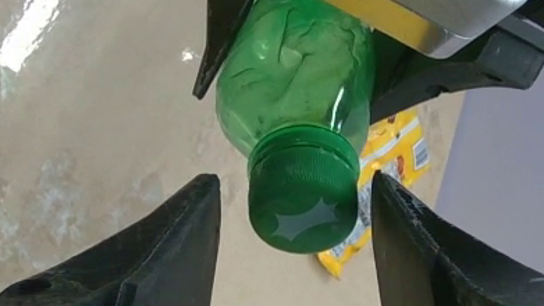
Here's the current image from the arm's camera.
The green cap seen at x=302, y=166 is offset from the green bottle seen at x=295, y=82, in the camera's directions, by 0.2 cm to the right, 2.4 cm down and 3.5 cm back.
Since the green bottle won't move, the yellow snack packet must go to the left in the image to meet it.
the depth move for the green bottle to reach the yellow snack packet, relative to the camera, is farther
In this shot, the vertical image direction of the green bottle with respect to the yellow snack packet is up.
